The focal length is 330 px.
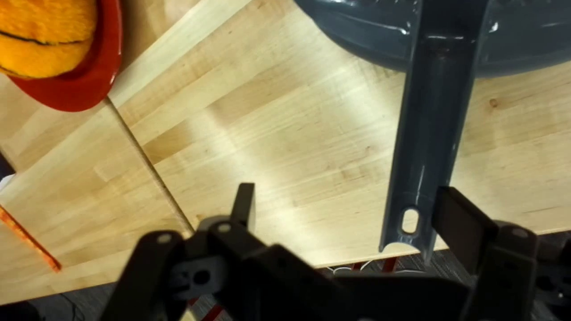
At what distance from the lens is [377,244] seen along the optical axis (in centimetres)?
30.8

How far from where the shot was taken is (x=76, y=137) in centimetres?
44.3

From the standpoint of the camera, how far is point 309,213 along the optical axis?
32.9 cm

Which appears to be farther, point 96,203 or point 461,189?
point 96,203

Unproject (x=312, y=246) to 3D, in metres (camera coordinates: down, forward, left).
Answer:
(0.091, 0.345, -0.028)

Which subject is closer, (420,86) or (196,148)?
(420,86)

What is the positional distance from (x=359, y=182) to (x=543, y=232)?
0.138 meters

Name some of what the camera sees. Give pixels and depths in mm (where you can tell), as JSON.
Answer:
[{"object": "dustpan", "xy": [439, 76], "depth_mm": 153}, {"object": "pan", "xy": [522, 47]}]

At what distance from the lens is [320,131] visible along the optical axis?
28.4cm

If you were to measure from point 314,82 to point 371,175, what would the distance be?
0.307 ft

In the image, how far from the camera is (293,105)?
284 mm

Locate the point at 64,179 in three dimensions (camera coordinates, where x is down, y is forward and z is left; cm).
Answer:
(2.9, 50.4, 34.1)

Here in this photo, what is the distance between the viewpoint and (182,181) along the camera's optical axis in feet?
1.281

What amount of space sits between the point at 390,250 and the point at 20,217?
0.694 meters

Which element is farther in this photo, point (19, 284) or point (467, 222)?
point (19, 284)

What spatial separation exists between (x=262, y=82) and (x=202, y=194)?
16.4 centimetres

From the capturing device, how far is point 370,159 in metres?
0.275

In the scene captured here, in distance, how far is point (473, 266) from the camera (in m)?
0.128
